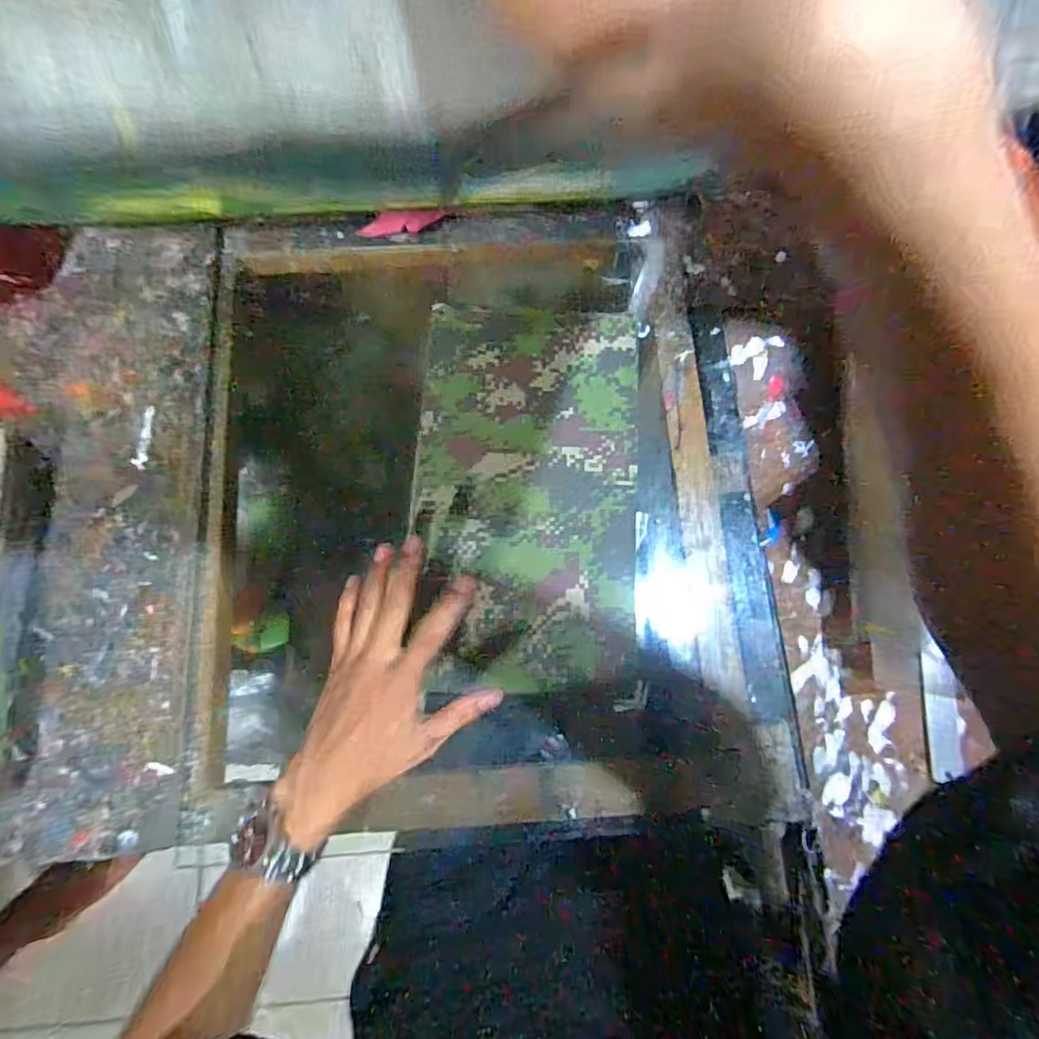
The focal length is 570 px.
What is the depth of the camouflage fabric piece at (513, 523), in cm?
53.6
